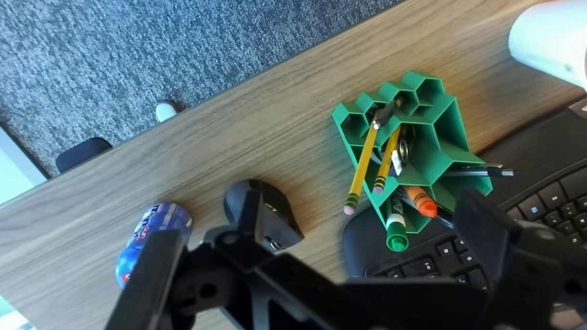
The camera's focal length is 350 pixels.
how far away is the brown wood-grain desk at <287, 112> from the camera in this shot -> Approx. 14.8 in.
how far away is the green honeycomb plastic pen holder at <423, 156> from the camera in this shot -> Approx. 13.4 in.
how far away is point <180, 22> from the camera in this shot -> Approx. 40.5 in.
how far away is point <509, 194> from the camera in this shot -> Approx. 15.4 in.
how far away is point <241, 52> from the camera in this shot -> Approx. 42.1 in.
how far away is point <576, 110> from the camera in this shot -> Approx. 14.4 in.
